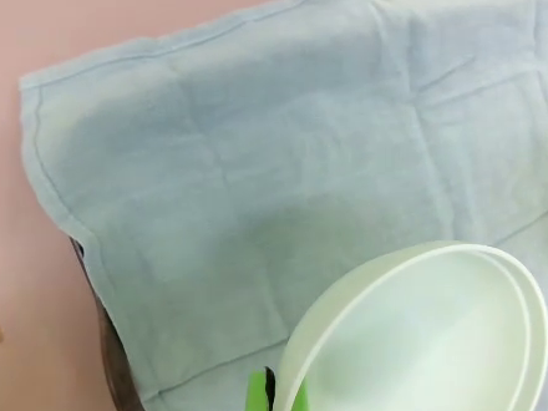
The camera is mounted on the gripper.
**Question:** camera to the spot at pixel column 365, row 400 distance pls
Use inches. Answer in JSON.
**Answer:** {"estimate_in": 6.3}

**Question:** In this image, is the spot at pixel column 501, row 382 over 10 inches away from the camera? Answer in JSON.
**Answer:** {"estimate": false}

**Question:** What depth would a depth sensor at the camera report for the spot at pixel column 392, row 401, in inches? Answer in JSON.
**Answer:** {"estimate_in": 6.4}

**Question:** how far away is the spot at pixel column 31, row 377 from the camera in this shot
Use inches. Answer in JSON.
**Answer:** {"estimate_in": 8.0}

**Question:** The spot at pixel column 270, row 214 is how far from the camera, in inches? Answer in JSON.
**Answer:** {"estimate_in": 9.1}

**Question:** How far is the spot at pixel column 94, row 112 to the spot at pixel column 270, row 214, in inches? Answer in JSON.
**Answer:** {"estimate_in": 4.0}

